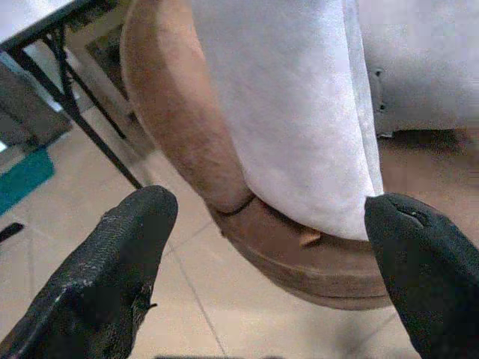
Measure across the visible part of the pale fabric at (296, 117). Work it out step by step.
Real span ≈ 16.3 cm
Opposite edges: (230, 128), (370, 105)
Span in the image = √((370 - 230)² + (128 - 105)²) = 142 px
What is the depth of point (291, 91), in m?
0.285
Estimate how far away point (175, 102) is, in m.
0.492
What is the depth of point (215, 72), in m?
0.334
